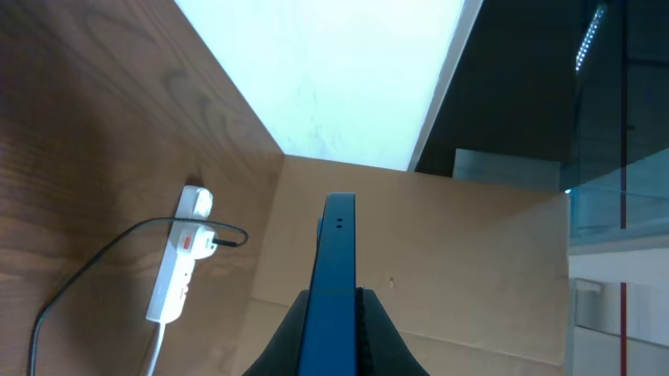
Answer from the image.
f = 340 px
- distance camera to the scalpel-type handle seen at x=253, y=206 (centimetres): Not in this picture
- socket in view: Yes
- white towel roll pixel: Not in this picture
